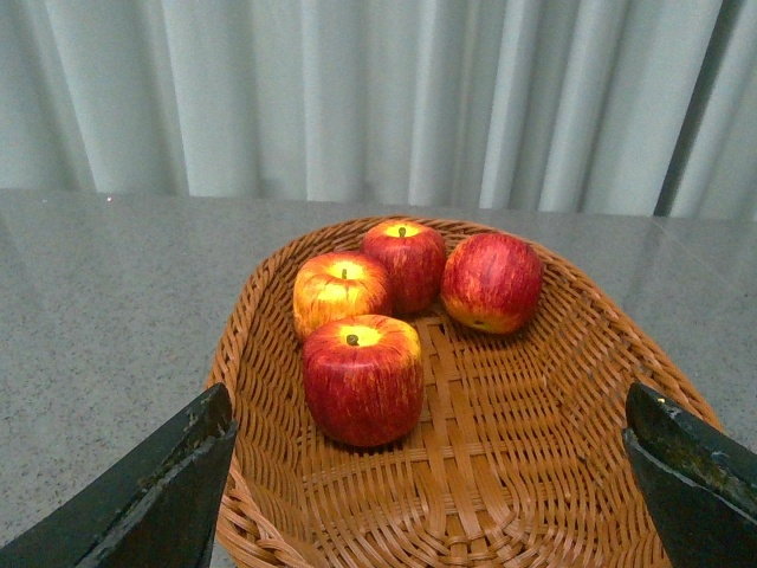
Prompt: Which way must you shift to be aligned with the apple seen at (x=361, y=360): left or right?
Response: left

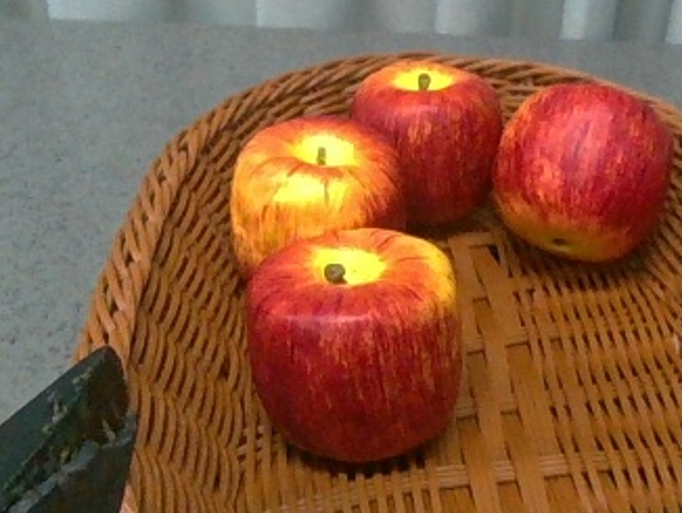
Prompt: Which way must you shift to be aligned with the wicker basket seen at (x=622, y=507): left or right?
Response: right

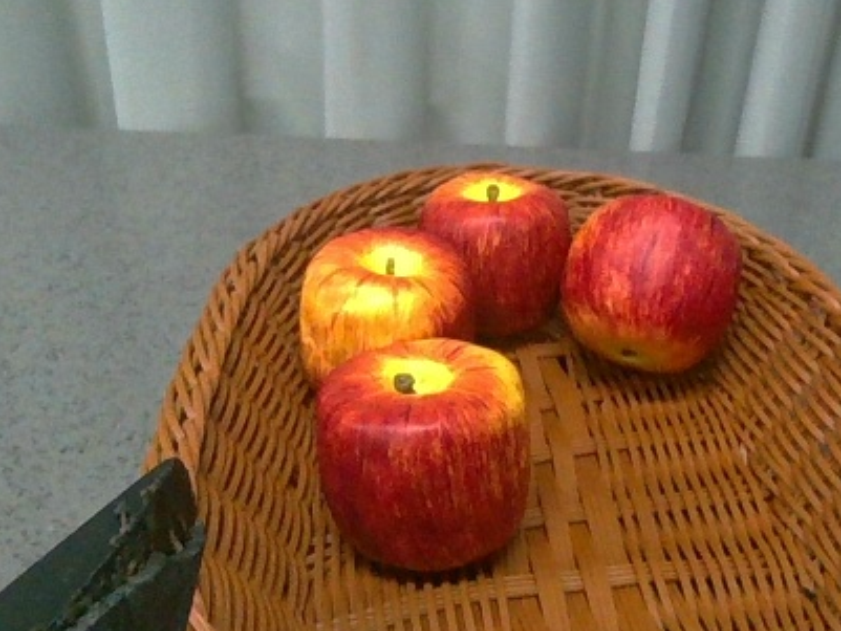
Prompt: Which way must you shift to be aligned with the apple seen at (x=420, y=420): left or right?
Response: left

